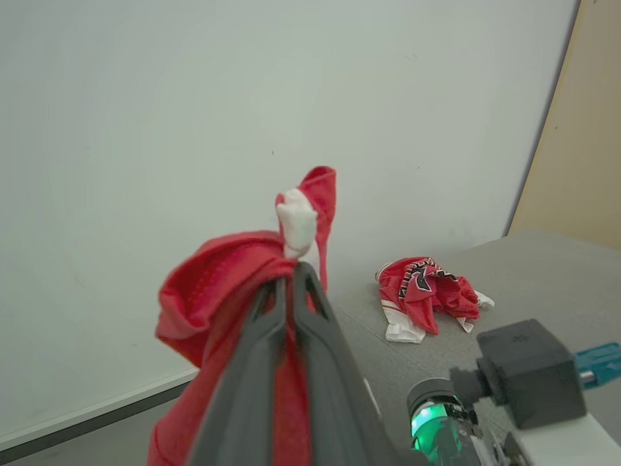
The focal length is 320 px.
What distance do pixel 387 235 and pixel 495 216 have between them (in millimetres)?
789

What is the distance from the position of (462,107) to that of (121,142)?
1.05 metres

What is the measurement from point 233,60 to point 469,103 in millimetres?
869

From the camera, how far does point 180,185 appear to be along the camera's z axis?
0.61 meters

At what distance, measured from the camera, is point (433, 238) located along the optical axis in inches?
50.46

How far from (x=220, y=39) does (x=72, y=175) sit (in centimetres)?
35.6

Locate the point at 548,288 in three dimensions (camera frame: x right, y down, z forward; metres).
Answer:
(0.513, 0.120, 0.706)

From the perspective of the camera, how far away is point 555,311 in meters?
0.62

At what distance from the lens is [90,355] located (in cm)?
59.2

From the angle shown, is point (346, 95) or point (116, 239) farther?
point (346, 95)

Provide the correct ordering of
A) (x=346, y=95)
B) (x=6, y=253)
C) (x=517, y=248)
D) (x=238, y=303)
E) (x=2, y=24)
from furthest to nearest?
(x=517, y=248) → (x=346, y=95) → (x=6, y=253) → (x=2, y=24) → (x=238, y=303)

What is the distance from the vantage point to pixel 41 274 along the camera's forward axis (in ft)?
1.64

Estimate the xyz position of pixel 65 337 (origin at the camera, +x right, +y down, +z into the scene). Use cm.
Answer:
(-47.6, 20.3, 55.2)

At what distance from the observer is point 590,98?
117.1cm

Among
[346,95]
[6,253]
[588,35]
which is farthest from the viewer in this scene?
[588,35]

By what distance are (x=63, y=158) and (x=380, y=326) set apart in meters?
0.62

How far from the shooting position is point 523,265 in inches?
31.88

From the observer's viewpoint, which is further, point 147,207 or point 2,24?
point 147,207

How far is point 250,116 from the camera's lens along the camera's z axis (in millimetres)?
656

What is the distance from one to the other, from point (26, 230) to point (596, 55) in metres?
1.70

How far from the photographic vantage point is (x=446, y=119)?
1074 millimetres

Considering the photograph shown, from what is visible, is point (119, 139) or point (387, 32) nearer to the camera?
point (119, 139)

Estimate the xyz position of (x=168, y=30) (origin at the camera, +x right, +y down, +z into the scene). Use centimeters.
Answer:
(-23.8, -34.1, 51.5)
